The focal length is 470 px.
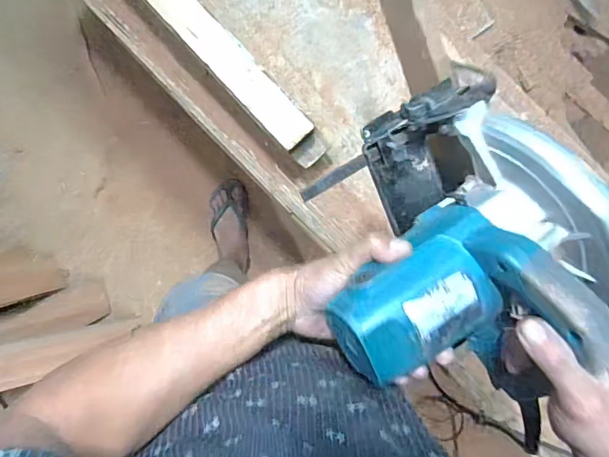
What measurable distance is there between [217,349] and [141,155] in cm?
114.9

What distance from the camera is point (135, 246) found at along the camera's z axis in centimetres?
145.5

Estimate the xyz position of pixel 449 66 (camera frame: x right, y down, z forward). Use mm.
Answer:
(135, -155, 447)

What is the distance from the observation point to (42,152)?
4.673 feet

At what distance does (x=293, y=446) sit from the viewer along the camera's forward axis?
32.7 cm

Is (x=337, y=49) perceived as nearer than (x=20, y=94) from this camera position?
Yes

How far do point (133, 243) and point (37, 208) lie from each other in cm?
33.4

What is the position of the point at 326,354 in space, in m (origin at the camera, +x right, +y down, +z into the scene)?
(0.019, 0.118, 0.465)

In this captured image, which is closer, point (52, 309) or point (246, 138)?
point (246, 138)

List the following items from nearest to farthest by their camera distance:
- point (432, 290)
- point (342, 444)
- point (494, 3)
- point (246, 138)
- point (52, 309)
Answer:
point (342, 444), point (432, 290), point (246, 138), point (494, 3), point (52, 309)

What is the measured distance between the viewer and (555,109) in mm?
1011

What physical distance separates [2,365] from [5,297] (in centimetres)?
22.2

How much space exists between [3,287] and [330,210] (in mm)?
1068

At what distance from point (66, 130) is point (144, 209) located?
35.2 centimetres

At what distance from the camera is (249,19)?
30.24 inches

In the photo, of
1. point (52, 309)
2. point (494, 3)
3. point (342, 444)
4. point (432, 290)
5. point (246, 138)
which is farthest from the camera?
point (52, 309)

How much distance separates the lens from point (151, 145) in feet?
4.61

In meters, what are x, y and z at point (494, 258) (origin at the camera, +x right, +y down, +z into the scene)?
(0.141, 0.021, 0.370)

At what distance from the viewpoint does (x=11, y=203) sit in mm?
1427

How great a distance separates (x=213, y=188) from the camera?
4.672 feet

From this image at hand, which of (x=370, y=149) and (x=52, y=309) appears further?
(x=52, y=309)

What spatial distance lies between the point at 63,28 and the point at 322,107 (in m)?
1.03

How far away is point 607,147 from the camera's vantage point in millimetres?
1153
